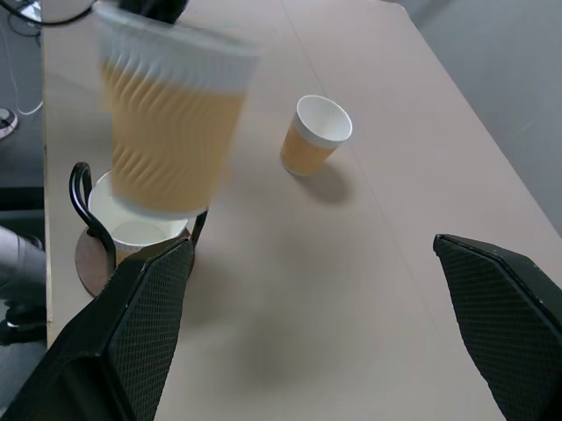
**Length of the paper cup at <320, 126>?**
3.8 in.

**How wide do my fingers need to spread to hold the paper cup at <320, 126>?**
2.5 in.

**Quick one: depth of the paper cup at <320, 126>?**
17.2 in.

